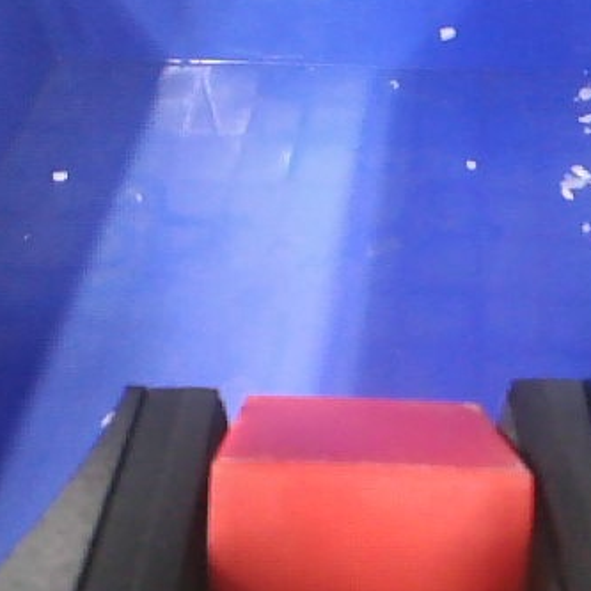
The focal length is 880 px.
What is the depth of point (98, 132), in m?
0.482
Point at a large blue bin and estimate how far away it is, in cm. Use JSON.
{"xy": [430, 103], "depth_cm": 48.2}
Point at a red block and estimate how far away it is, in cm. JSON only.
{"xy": [371, 520], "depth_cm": 8.8}
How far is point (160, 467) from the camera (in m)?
0.091
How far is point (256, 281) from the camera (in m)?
0.408
